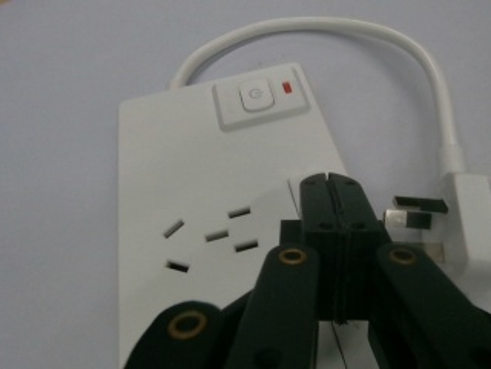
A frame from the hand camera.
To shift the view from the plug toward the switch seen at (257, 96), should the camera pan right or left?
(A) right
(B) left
(B) left
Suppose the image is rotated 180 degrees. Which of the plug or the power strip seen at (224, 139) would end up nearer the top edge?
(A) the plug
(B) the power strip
(A) the plug
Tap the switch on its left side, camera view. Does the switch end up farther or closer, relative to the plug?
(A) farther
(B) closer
(B) closer
